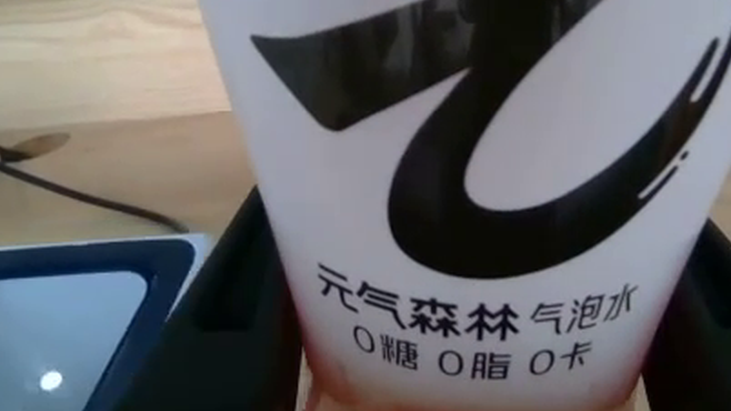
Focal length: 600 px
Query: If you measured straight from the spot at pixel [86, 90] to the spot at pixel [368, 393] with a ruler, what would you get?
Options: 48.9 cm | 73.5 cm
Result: 48.9 cm
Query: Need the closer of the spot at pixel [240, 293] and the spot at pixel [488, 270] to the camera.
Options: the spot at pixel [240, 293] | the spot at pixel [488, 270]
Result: the spot at pixel [488, 270]
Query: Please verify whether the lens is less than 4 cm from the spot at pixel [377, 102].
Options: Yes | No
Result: No
